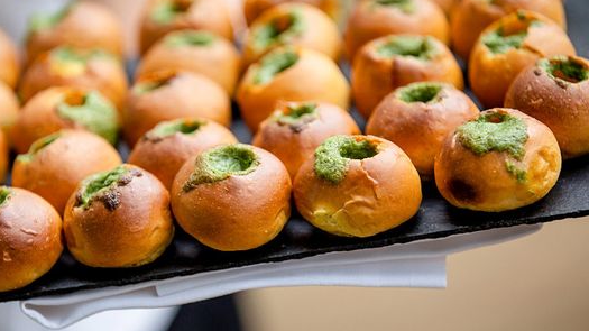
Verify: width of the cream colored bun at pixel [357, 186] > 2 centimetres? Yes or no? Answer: yes
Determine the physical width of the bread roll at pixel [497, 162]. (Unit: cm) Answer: 4.4
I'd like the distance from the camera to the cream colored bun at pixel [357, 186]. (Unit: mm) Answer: 482
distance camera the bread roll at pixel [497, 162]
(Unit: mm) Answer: 477
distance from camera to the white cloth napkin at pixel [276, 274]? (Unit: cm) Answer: 50.3
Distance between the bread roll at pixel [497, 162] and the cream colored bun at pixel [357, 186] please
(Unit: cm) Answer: 4.9
